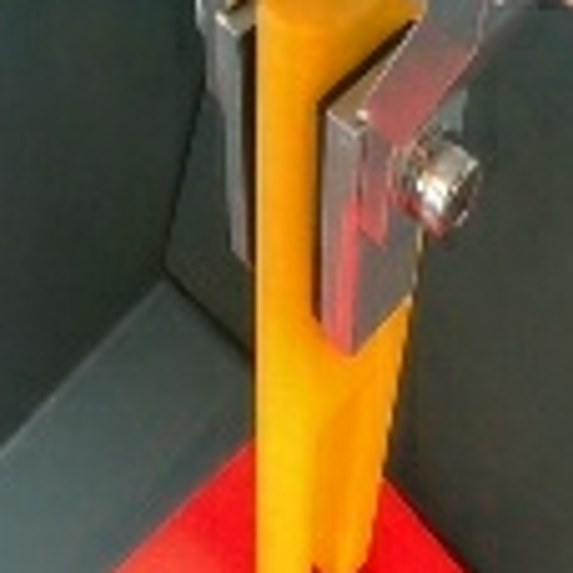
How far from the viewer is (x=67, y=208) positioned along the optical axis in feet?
1.039

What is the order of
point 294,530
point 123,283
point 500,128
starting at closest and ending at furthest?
1. point 294,530
2. point 500,128
3. point 123,283

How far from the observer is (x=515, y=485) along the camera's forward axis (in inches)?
11.11

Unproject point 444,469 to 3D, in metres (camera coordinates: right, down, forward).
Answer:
(0.060, 0.053, 0.295)

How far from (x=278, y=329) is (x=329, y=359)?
0.014 m

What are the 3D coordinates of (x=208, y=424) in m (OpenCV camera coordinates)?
(-0.032, 0.044, 0.325)

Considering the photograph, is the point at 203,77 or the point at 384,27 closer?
the point at 384,27

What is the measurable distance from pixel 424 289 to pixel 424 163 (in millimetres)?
183

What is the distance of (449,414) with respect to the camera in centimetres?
29.4

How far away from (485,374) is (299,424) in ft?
0.451

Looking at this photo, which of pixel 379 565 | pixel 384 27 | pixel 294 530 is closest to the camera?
pixel 384 27

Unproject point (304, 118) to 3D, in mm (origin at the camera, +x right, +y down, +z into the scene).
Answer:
(3, -20, 128)

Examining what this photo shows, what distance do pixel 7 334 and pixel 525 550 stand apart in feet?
0.681

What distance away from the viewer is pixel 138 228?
34.7cm

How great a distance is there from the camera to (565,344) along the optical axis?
27.4 centimetres

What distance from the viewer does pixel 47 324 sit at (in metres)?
0.322

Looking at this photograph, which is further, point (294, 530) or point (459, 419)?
point (459, 419)

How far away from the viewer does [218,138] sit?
1.136 ft

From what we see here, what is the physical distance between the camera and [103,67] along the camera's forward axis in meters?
0.313

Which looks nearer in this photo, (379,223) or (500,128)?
(379,223)

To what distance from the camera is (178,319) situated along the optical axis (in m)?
0.352

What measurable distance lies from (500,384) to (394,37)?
0.581ft

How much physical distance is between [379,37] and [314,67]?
1.2 cm
